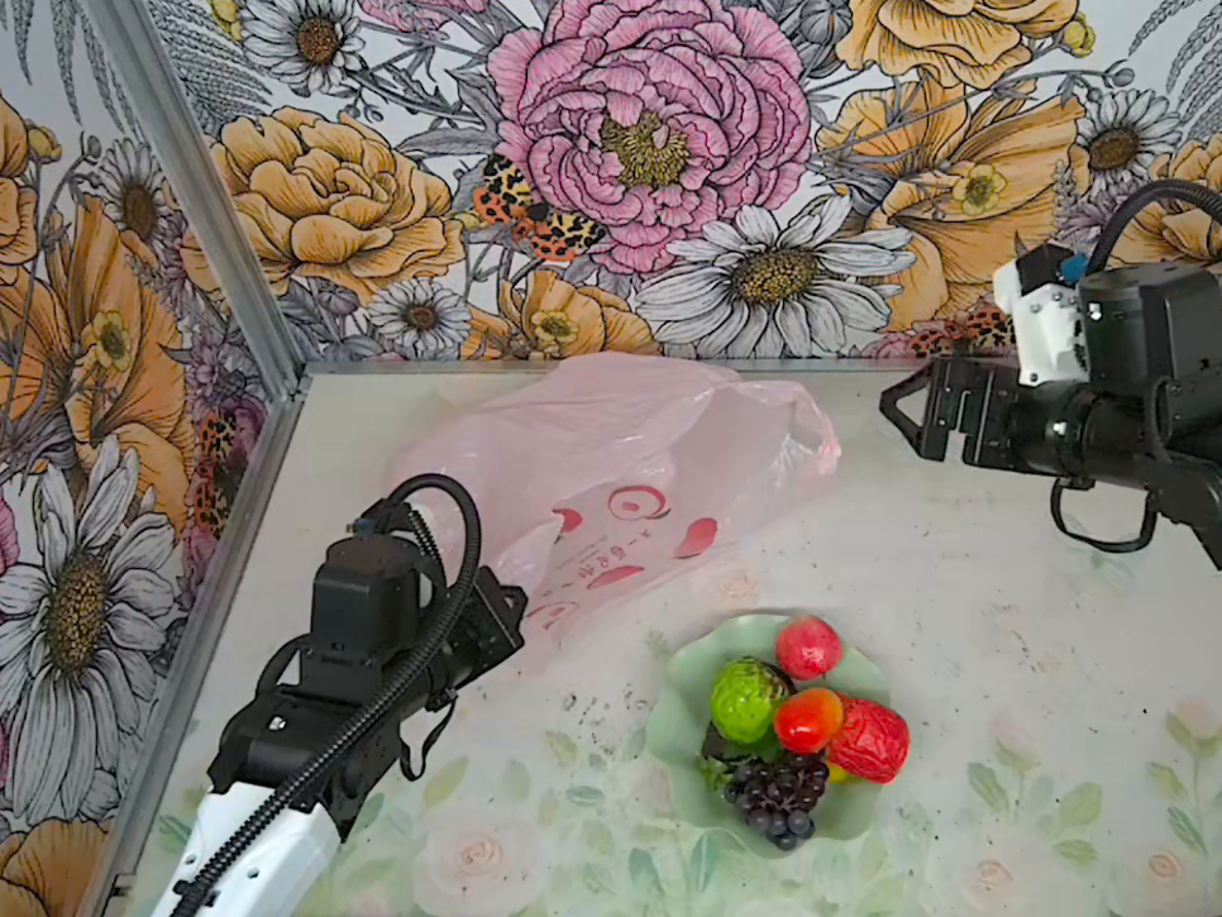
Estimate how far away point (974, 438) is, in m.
0.603
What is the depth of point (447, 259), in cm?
116.5
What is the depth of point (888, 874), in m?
0.845
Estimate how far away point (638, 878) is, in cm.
83.9
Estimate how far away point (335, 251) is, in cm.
115.5
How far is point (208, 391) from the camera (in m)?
1.106
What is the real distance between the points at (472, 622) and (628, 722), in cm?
29.7
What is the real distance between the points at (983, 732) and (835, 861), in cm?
19.7
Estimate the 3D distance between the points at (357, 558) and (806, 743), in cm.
39.8
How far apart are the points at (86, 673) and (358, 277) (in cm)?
53.6
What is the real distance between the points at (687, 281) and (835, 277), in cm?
18.3
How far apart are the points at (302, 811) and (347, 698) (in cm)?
8.7
